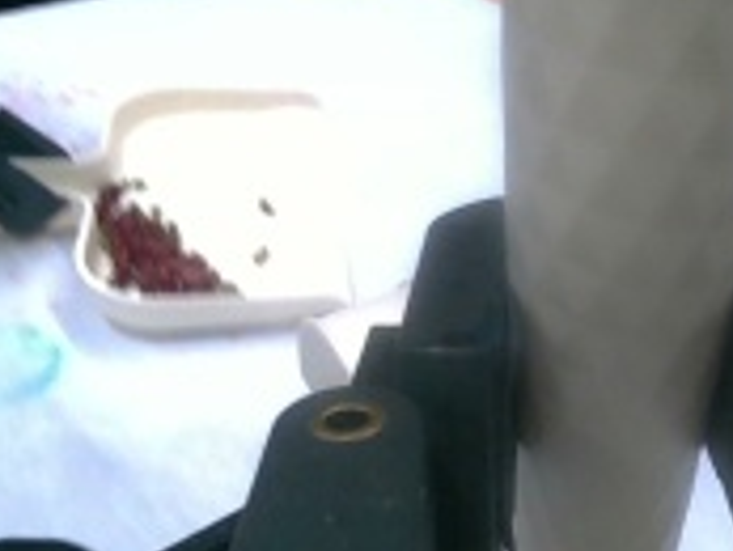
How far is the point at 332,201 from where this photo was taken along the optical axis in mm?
442

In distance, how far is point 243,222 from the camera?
429 mm

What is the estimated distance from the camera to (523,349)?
0.289 ft

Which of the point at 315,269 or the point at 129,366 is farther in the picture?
the point at 315,269

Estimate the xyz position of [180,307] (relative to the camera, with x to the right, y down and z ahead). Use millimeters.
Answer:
(-69, 12, 369)

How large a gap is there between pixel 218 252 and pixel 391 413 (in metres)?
0.346

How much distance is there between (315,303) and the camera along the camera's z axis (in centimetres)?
38.0

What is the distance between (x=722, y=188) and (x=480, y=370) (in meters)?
0.025

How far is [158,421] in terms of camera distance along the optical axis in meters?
0.339

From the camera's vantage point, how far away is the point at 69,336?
37.3 cm

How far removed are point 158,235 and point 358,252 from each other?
0.083m

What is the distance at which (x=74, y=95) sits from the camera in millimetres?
521

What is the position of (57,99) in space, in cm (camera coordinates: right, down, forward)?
(-15.9, -9.3, 51.8)

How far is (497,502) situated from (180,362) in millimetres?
291

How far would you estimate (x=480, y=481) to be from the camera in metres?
0.078

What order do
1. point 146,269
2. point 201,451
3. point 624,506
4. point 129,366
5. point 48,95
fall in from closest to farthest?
point 624,506
point 201,451
point 129,366
point 146,269
point 48,95

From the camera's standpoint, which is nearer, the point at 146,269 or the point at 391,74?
the point at 146,269

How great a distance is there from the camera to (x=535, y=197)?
0.251 ft

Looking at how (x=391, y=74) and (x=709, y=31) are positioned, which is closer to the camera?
(x=709, y=31)

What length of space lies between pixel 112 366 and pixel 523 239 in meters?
0.301

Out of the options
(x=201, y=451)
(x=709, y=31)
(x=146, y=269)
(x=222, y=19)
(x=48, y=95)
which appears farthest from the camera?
(x=222, y=19)

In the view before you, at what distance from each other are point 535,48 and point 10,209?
14.24 inches

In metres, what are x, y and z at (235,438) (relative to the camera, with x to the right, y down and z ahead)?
(-0.043, 0.056, 0.332)
